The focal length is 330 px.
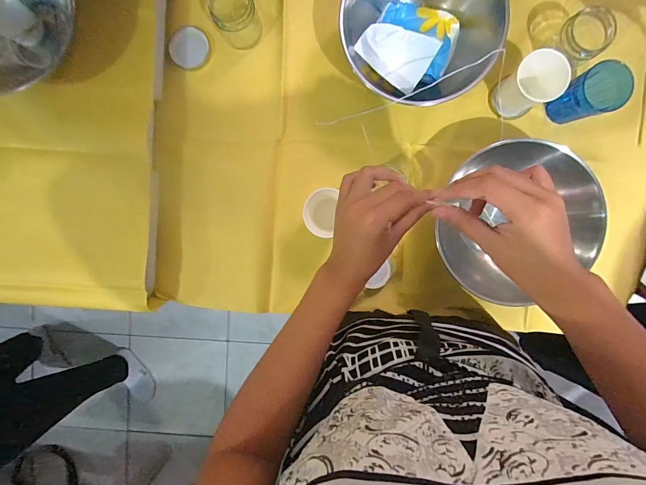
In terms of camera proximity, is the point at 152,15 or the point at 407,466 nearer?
the point at 407,466

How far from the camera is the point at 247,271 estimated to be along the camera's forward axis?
1.955 ft

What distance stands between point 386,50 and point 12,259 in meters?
0.707

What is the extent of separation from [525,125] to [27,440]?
6.701ft

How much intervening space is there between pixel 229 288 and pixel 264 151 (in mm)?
252

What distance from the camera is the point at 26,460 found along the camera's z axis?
48.80 inches

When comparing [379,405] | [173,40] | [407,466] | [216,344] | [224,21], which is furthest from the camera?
[216,344]

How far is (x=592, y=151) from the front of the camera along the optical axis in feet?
1.868

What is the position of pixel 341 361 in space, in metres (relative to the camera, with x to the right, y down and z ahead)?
(0.021, 0.136, 0.372)

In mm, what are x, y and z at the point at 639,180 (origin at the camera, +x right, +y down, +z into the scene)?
(544, -107, 561)

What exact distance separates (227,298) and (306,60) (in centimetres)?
43.9

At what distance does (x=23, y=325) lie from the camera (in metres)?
1.219

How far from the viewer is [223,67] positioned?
56.7 cm

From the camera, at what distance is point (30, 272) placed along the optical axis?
55.9cm

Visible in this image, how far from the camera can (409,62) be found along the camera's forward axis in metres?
0.518

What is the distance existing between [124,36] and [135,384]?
4.025 feet

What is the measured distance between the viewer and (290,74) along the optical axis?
0.557m

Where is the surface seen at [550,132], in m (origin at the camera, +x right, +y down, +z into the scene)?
(0.389, -0.187, 0.556)

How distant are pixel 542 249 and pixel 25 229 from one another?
2.360 feet

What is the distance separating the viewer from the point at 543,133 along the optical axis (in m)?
0.557

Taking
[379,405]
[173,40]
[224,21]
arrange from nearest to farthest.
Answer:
[379,405], [224,21], [173,40]

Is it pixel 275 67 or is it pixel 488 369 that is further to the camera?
pixel 275 67

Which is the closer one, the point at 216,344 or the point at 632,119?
the point at 632,119
